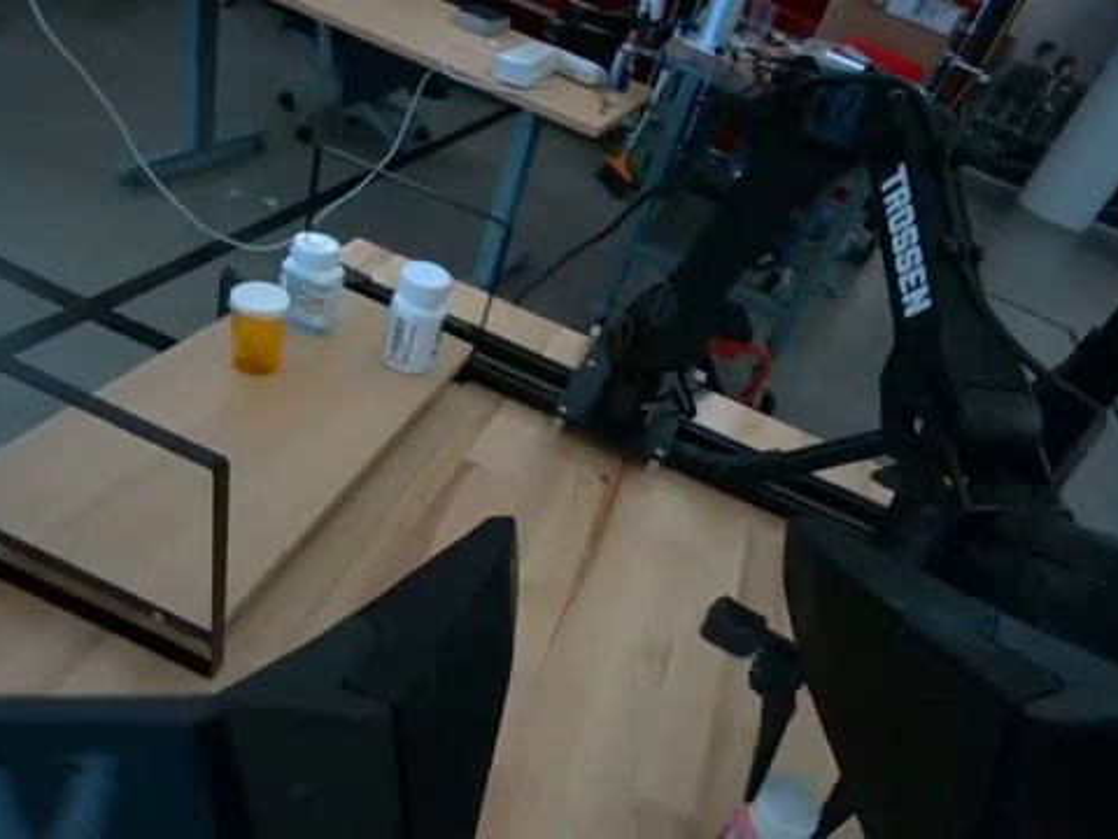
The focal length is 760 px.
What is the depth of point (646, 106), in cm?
241.3
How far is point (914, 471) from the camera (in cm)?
41.1
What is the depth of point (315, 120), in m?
3.39
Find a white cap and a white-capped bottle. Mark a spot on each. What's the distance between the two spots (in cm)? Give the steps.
White cap: at (255, 299), depth ~ 60.2 cm
White-capped bottle: at (422, 299), depth ~ 65.9 cm
Offset across the image ~ 12.3 cm
Depth offset = 65.9 - 60.2 = 5.7 cm
Total distance = sqrt(offset across the image**2 + depth offset**2) = sqrt(12.3**2 + 5.7**2) = 13.6 cm
